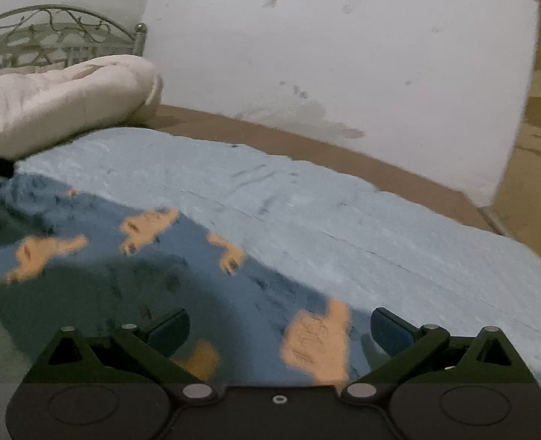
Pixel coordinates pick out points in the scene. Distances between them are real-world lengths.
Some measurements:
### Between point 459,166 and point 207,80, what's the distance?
143.2 cm

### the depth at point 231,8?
125.2 cm

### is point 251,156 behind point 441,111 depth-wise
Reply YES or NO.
NO

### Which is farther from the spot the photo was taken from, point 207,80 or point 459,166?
point 207,80

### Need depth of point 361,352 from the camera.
17.8 cm

